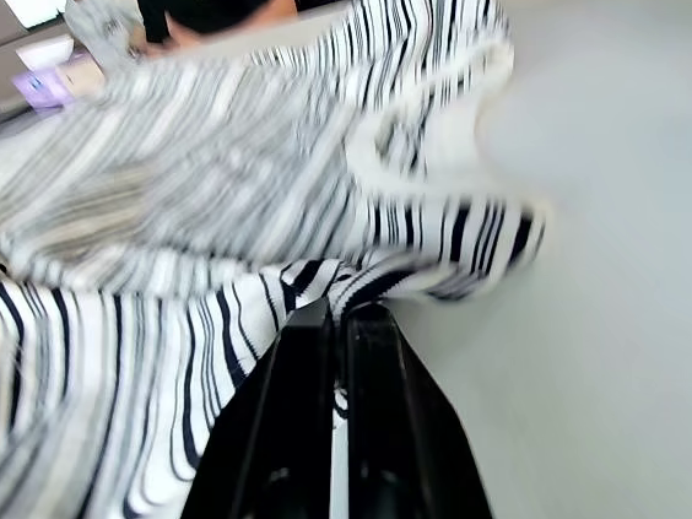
What is the depth value of point <252, 325> in metres? Leave out the unit. -> 0.110
Range to point <363, 328> in metres? Leave out the unit. -> 0.074
Depth of point <232, 113> from the viewer in metres? Leave out the unit. -> 0.301
Camera-to-point <61, 461> range in metres? Leave out the unit. -> 0.113
In terms of depth, which comes first from the camera: point <460, 71> or point <369, 303>? -> point <369, 303>
distance camera point <335, 317>
Use metres. Leave out the unit. -> 0.086
how far is it point <363, 328> to point <232, 113>
Use metres. Leave out the unit. -> 0.275
